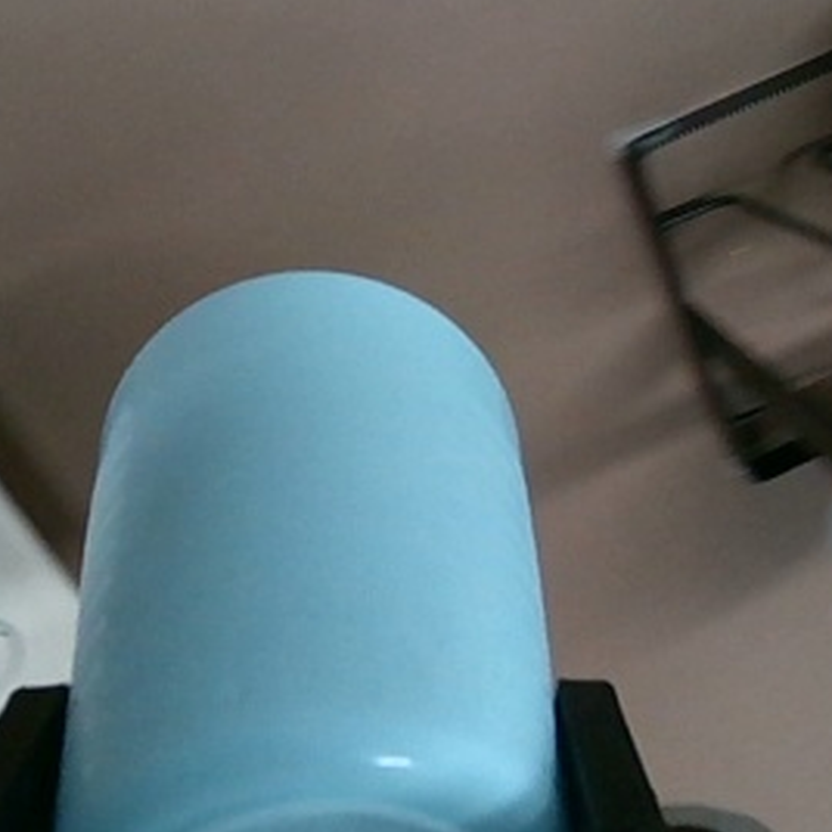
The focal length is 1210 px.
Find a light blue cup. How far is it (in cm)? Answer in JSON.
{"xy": [308, 811], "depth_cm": 11.9}
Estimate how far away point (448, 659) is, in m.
0.133
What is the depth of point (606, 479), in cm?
42.0
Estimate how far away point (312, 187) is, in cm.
37.0
